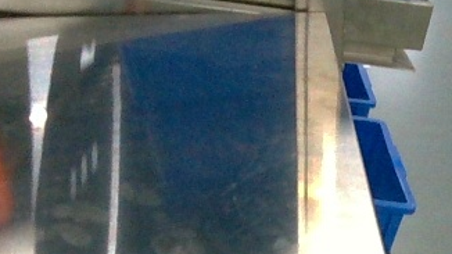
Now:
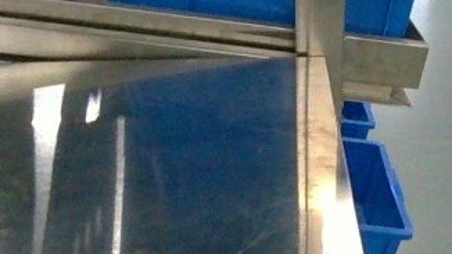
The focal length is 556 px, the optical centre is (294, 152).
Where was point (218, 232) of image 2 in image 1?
[211, 167]
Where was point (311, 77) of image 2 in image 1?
[311, 30]
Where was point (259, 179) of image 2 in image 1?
[256, 119]
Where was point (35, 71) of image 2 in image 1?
[24, 26]
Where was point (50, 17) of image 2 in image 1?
out of view
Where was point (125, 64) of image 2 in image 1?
[117, 19]
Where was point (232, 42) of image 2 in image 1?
out of view
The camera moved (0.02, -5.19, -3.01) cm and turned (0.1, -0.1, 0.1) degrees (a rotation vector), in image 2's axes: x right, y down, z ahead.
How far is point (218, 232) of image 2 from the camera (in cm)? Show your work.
In image 1: (211, 167)
Lens distortion: small
Corrected for the turn = (211, 167) rotated by (-0.1, 0.1, -0.1) degrees = (212, 168)
Disparity in y = 168 - 232 = -64 px
Pixels from centre = 168 - 152 = 16 px
Depth = (focal length · move down - pixels from centre · move ahead) / disparity = (556 · (-5.19) - 16 · (-3.01)) / (-64) = (-2885.64 - (-48.16)) / (-64) = -2837.48 / (-64) = 44.3 cm
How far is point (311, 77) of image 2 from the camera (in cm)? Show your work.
In image 1: (311, 30)
Lens distortion: small
Corrected for the turn = (311, 30) rotated by (-0.1, 0.1, -0.1) degrees = (312, 31)
Disparity in y = 31 - 77 = -46 px
Pixels from centre = 31 - 152 = -121 px
Depth = (focal length · move down - pixels from centre · move ahead) / disparity = (556 · (-5.19) - (-121) · (-3.01)) / (-46) = (-2885.64 - 364.21) / (-46) = -3249.85 / (-46) = 70.6 cm
